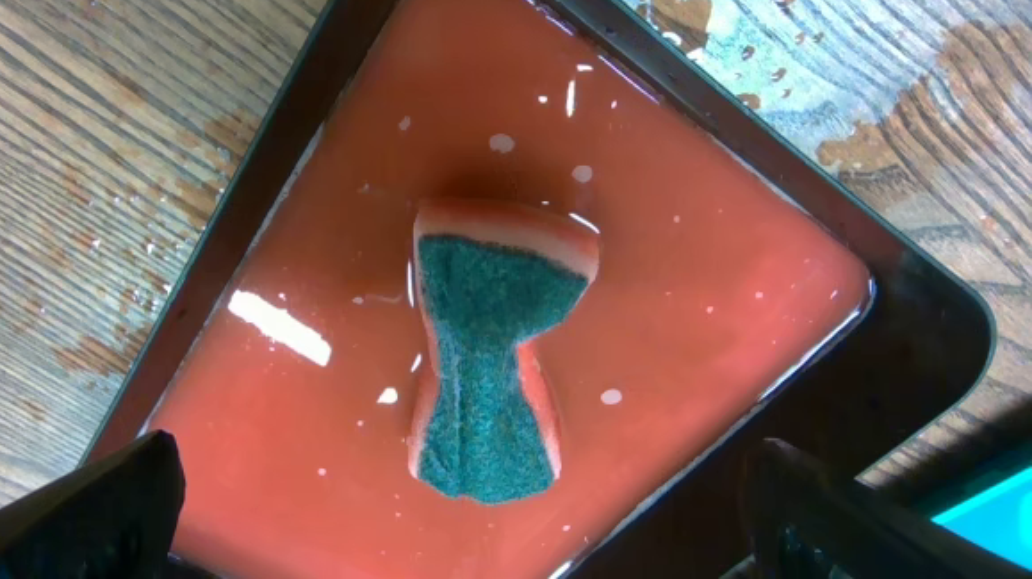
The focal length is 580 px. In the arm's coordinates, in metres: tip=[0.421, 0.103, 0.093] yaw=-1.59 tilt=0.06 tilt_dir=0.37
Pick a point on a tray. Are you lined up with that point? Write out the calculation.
Tray: at (899, 371)
Going straight down, the gripper lands at: (466, 288)
Offset right in the image: about 0.127 m
Offset up in the image: about -0.026 m
Image right, in the arm's axes = (cos(yaw), sin(yaw)) = (cos(-1.59), sin(-1.59)) = (-0.019, -1.000)
Image up, in the arm's axes = (-sin(yaw), cos(yaw)) = (1.000, -0.019)
Move = offset right * image right + offset up * image up = 0.127 * (-0.019, -1.000) + (-0.026) * (1.000, -0.019) = (-0.028, -0.127) m
New position = tip + move = (0.421, 0.103) + (-0.028, -0.127) = (0.393, -0.024) m
Length of the move = sqrt((-0.028)^2 + (-0.127)^2) = 0.130 m
Lined up (within 0.02 m)? 0.130 >= 0.02, so no
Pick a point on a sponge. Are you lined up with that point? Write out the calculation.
Sponge: at (507, 259)
Going straight down, the gripper lands at: (466, 288)
Offset right in the image: about 0.011 m
Offset up in the image: about 0.008 m
Image right, in the arm's axes = (cos(yaw), sin(yaw)) = (cos(-1.59), sin(-1.59)) = (-0.019, -1.000)
Image up, in the arm's axes = (-sin(yaw), cos(yaw)) = (1.000, -0.019)
Move = offset right * image right + offset up * image up = 0.011 * (-0.019, -1.000) + 0.008 * (1.000, -0.019) = (0.008, -0.011) m
New position = tip + move = (0.421, 0.103) + (0.008, -0.011) = (0.429, 0.092) m
Length of the move = sqrt(0.008^2 + (-0.011)^2) = 0.014 m
Lined up (within 0.02 m)? 0.014 < 0.02, so yes
